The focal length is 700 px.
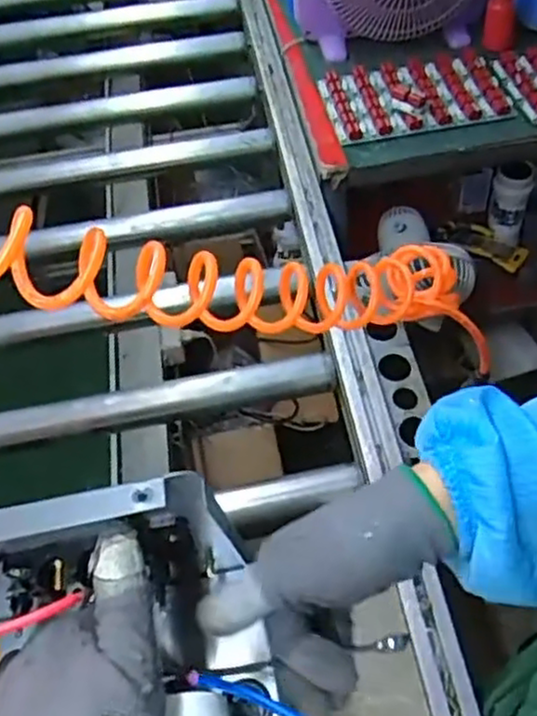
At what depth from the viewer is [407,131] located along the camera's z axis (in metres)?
0.963

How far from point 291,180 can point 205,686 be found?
778 millimetres

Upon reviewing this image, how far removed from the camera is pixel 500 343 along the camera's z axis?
1.384 meters

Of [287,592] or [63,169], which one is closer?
[287,592]

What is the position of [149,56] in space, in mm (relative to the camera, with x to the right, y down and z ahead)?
(-217, -550, 1245)

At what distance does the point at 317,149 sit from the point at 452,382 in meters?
0.623

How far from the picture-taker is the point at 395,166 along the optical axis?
970 millimetres

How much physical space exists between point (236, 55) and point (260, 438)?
2.307 ft

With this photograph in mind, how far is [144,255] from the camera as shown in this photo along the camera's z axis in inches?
18.98

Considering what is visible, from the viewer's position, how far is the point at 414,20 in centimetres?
100.4

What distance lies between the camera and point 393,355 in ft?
2.728

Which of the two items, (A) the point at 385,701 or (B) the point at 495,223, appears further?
(B) the point at 495,223

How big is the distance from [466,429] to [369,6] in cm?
83.5

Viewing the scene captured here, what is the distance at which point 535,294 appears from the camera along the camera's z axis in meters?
1.271

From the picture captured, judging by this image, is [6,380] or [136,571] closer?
[136,571]

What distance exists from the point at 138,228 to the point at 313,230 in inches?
9.98

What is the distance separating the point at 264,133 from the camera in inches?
41.04

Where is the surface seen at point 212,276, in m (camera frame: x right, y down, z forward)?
(-0.040, -0.058, 0.497)

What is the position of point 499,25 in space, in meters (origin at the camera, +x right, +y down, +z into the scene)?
(0.349, -0.503, 1.011)

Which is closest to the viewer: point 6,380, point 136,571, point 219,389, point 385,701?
point 136,571

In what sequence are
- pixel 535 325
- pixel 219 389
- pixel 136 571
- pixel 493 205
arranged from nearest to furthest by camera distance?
pixel 136 571 → pixel 219 389 → pixel 493 205 → pixel 535 325

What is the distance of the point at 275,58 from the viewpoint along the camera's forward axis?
1.170 meters

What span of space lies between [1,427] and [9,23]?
0.876 m
